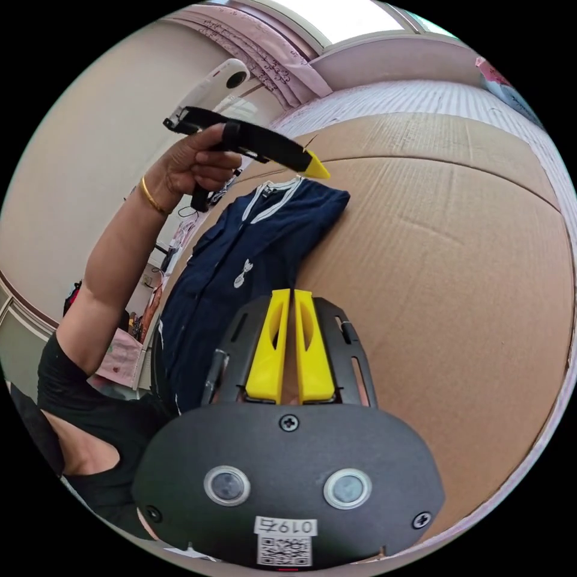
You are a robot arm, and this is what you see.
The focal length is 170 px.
I need to know if point x=221, y=279 is closer than 89 cm to the camera. (yes/no)

yes

need distance point x=373, y=333 to point x=281, y=271
Give it in centimetres. No need to be exact.

20 cm

Point x=366, y=296 — depth, in centimetres? No need to be exact.

23 cm

I want to know how far point x=356, y=207 is from point x=221, y=279. Give it in centimetres. No need to be exact.

41 cm

Distance of point x=366, y=296 relative to point x=439, y=293, in centimetres? No need to be exact.

10 cm

Point x=356, y=207 is how far from the camera, in centimetres? No need to be exact.

30 cm

